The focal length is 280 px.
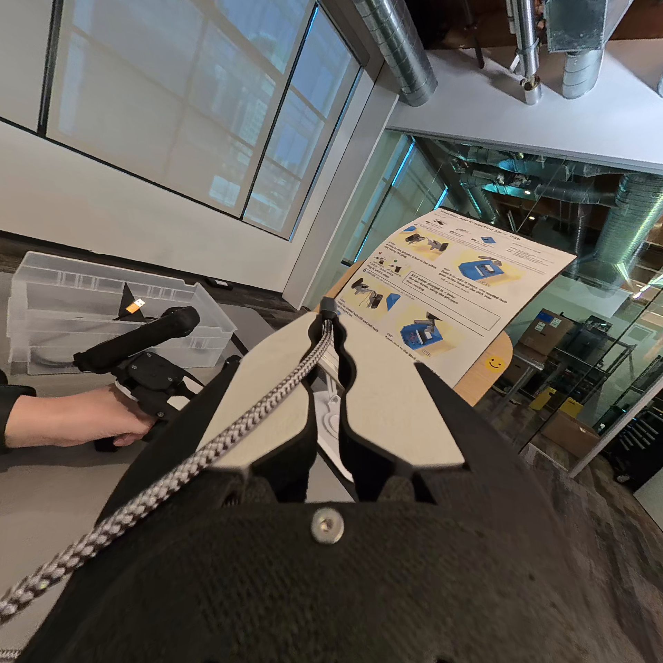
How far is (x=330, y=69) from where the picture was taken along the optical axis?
2.901m

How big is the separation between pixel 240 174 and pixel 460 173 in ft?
10.470

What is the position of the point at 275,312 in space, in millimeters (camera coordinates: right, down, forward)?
(-662, -228, 3302)

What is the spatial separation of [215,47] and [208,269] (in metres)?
1.862

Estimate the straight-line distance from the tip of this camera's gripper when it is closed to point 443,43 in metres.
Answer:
4.130

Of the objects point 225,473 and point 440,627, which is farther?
point 225,473

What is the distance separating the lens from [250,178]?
295.5 centimetres

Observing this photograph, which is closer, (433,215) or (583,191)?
(433,215)

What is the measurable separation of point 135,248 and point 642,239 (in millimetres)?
6080

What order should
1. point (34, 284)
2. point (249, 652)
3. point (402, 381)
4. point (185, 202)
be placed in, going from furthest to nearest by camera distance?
point (185, 202), point (34, 284), point (402, 381), point (249, 652)

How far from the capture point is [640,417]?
3970mm

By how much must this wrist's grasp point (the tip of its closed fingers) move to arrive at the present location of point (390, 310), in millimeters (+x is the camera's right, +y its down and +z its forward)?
(108, -32, 360)

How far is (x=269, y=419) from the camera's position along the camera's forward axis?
0.075 m

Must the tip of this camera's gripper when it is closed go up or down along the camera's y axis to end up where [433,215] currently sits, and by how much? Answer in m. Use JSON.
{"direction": "up", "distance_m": 0.246}

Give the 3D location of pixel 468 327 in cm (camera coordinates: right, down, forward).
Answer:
(21.4, -0.7, 43.3)

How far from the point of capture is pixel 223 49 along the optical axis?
229.5cm

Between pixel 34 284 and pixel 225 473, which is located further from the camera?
pixel 34 284

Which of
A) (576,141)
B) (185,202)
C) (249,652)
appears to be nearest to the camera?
(249,652)

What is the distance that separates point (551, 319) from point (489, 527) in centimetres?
624.3

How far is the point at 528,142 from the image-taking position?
2.307 metres

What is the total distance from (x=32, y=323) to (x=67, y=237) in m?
2.654

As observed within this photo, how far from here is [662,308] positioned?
146.04 inches

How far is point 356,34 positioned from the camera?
2.799 metres

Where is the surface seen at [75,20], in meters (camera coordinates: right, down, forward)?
(-1.635, -1.988, 1.779)

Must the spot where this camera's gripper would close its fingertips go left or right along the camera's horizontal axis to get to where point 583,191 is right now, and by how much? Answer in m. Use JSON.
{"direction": "right", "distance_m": 3.022}

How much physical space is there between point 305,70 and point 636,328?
5516mm

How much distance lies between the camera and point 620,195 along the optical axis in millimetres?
3014
